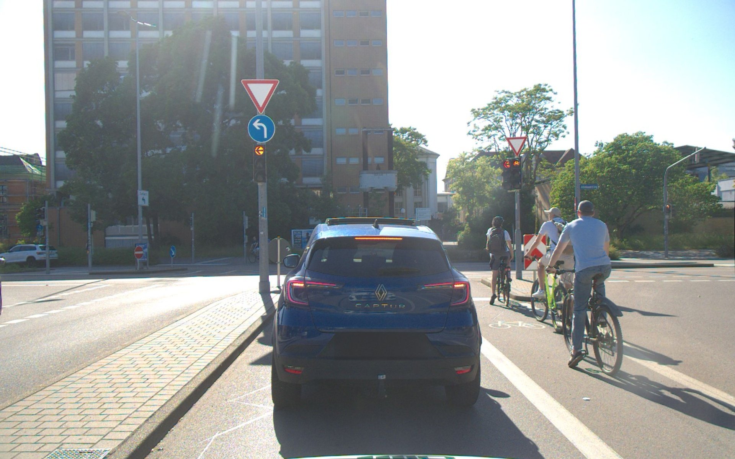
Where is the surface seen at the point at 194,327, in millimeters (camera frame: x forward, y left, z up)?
(8805, 2553, -1380)

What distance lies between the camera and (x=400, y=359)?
4838 mm

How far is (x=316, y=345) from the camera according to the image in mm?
4854

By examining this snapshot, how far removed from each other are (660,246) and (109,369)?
4456 centimetres

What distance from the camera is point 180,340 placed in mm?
7744

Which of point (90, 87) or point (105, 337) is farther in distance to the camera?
point (90, 87)

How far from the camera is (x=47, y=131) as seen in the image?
7743 cm

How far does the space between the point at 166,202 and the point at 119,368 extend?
46.8m

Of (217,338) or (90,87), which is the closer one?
(217,338)

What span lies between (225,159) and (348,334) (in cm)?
4763

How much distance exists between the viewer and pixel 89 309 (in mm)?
12858

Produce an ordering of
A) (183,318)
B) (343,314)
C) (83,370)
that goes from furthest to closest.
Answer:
(183,318) → (83,370) → (343,314)

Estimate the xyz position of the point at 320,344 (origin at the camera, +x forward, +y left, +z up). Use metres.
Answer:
(4.83, 0.41, -0.88)

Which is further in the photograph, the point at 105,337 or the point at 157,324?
the point at 157,324

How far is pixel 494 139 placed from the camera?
72359mm

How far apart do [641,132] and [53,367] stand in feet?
158

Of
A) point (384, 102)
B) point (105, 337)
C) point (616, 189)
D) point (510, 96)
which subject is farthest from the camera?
point (384, 102)

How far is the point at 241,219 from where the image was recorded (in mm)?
51945

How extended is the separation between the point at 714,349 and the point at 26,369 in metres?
8.33

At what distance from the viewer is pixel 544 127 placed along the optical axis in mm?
64888

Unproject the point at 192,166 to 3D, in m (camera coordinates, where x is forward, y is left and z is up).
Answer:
(51.41, 15.04, 4.73)

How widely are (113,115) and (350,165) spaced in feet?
115

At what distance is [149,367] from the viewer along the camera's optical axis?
6347 mm
